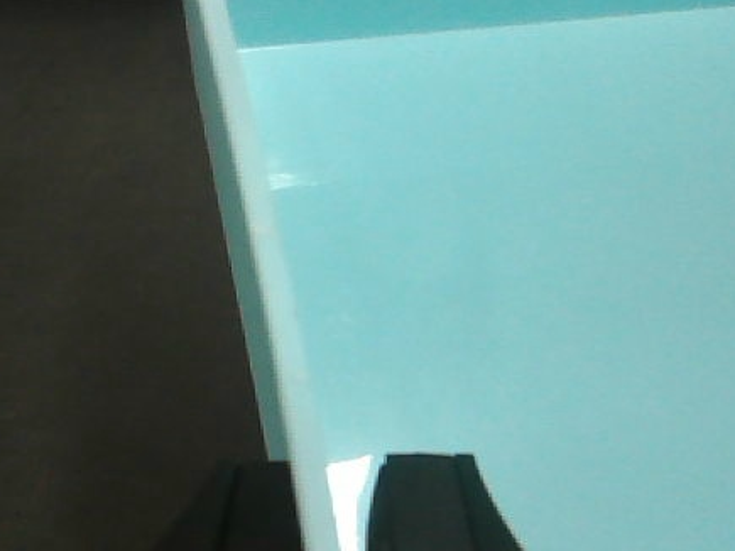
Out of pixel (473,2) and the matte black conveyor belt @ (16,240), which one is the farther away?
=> the matte black conveyor belt @ (16,240)
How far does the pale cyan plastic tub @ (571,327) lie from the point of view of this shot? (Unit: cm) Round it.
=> ~22 cm
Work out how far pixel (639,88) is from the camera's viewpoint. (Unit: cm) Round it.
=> ~25 cm
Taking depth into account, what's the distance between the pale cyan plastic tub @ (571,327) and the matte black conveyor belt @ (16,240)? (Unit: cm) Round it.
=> ~52 cm
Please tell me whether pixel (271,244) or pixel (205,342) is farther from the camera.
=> pixel (205,342)
